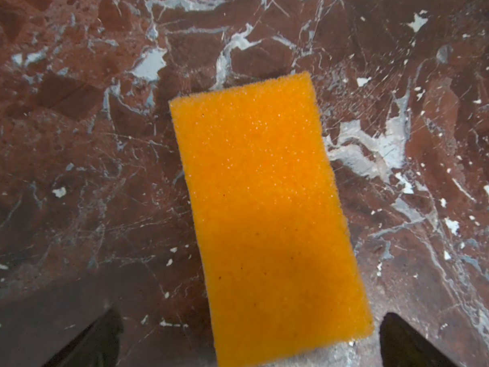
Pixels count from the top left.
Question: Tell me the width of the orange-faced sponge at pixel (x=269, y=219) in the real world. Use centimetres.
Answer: approx. 6.7 cm

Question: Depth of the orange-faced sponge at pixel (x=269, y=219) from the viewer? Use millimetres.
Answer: approx. 122 mm

